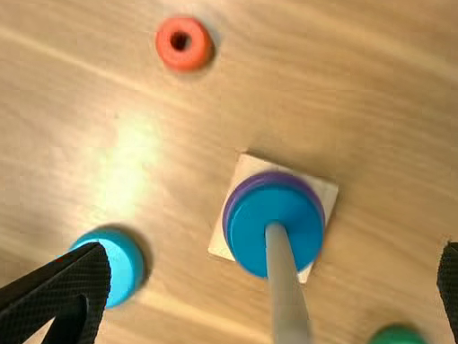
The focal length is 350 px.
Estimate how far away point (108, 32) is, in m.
0.292
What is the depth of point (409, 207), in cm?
30.3
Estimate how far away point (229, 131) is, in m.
0.296
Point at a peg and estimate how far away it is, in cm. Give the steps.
Pixel: (285, 286)
Edge pixels: (269, 288), (300, 285)
Size in the image = sqrt((300 - 269)^2 + (288 - 285)^2) = 31 px
Actual size: about 1.3 cm
Depth = focal length * actual size / size in the image = 350 * 1.3 / 31 = 14.7 cm
